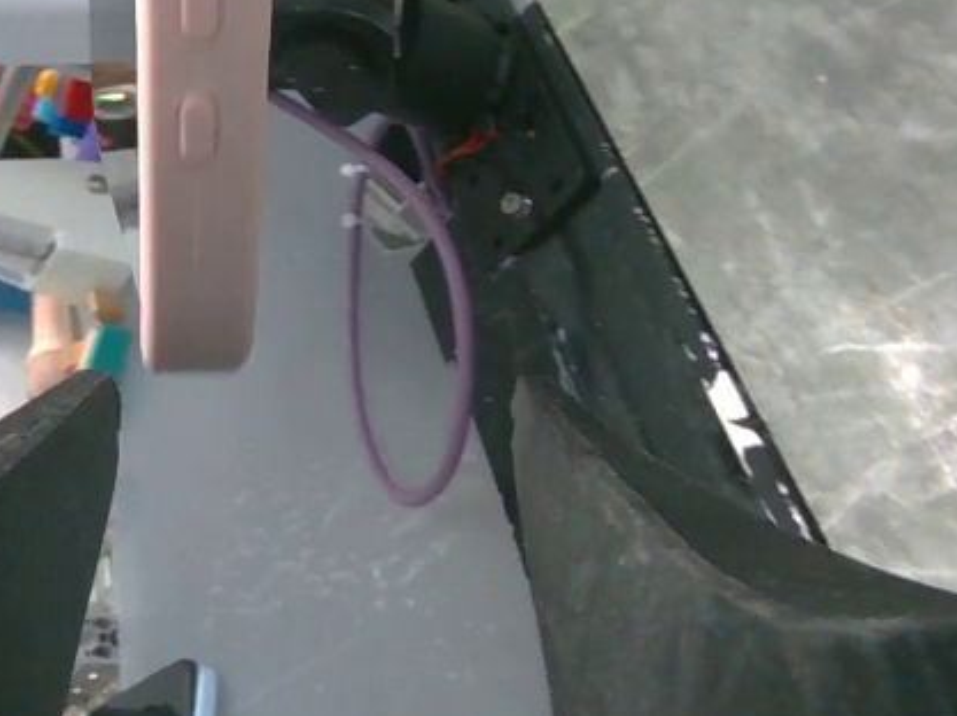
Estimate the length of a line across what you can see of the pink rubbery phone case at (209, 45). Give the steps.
True size: about 1.2 cm
Edge pixels: (138, 45), (269, 45)
Size in pixels = 269 - 138 = 131 px
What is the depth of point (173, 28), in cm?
9.0
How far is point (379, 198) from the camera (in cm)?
55.0
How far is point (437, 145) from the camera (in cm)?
49.7
